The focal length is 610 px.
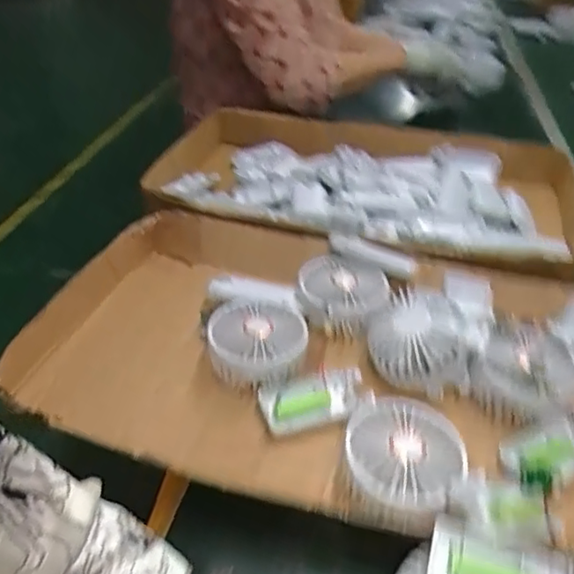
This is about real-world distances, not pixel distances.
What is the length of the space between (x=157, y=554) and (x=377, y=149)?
64.2 centimetres

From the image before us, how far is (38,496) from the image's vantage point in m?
0.320

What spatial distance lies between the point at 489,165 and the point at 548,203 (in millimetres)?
210

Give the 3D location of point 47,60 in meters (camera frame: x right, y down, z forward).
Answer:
(-0.600, -0.567, 1.526)

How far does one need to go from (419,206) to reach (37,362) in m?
0.490

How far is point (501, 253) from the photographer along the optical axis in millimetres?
634

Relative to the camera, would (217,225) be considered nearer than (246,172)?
Yes

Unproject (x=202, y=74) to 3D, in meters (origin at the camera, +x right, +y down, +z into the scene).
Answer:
(-0.145, -0.363, 1.043)

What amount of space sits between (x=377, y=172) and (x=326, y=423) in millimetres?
408

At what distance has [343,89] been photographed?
98.0 cm

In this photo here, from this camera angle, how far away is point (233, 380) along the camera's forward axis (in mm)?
528

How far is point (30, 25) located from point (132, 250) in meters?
1.191

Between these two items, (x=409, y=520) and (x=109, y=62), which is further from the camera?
(x=109, y=62)

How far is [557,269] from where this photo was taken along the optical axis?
0.634 metres

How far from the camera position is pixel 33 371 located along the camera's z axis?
0.727m

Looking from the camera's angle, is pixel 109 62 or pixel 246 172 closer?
pixel 246 172

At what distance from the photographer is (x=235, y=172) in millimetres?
869

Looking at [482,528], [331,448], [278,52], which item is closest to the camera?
[482,528]

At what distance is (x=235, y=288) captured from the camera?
0.614m

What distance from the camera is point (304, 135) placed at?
2.993ft

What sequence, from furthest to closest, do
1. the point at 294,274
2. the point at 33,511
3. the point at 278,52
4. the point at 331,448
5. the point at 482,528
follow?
the point at 278,52
the point at 294,274
the point at 331,448
the point at 482,528
the point at 33,511

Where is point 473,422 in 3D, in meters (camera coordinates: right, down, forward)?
(0.160, 0.116, 0.525)

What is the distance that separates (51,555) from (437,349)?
33.0cm
